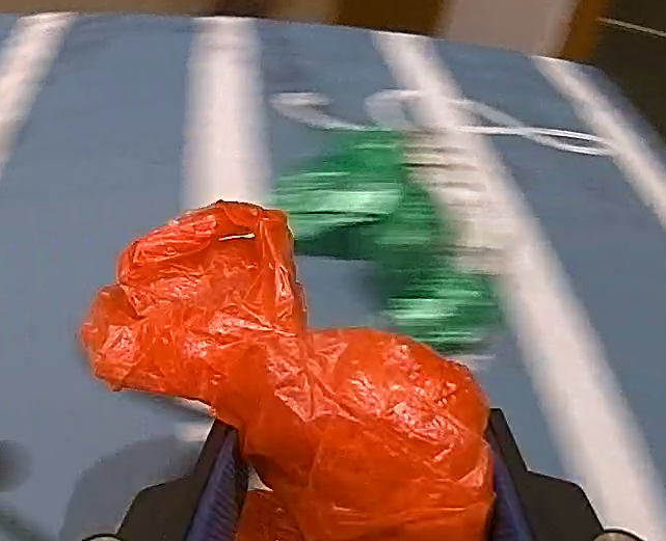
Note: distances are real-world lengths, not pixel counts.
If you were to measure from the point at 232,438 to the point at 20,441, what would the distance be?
11.5 centimetres

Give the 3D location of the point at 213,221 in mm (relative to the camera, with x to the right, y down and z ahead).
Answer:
(-27, -11, 144)

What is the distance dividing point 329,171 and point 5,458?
0.18 meters

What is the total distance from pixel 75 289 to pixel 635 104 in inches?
59.20

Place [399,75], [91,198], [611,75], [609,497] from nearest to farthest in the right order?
[609,497] < [91,198] < [399,75] < [611,75]

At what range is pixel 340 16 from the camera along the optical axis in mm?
868

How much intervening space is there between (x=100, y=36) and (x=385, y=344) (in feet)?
1.21

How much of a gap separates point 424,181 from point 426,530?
21.4 centimetres

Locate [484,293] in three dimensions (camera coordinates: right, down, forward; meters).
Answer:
(0.061, 0.009, 0.254)

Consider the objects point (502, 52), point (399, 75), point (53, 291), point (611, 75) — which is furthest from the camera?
point (611, 75)

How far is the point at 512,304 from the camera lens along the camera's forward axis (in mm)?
269

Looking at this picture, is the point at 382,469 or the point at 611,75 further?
the point at 611,75

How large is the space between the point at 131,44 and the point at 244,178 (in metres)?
0.17

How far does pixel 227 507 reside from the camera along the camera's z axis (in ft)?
0.33

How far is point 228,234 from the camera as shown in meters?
0.14

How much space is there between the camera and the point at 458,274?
0.25 metres

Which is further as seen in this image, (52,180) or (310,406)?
(52,180)

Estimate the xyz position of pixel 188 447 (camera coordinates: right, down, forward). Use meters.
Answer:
(-0.047, 0.056, 0.197)

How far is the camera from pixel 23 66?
0.35 m

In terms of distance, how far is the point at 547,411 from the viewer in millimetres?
229

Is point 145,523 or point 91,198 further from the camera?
point 91,198

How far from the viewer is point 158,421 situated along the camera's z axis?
0.20 metres

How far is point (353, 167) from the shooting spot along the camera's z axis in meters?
0.29
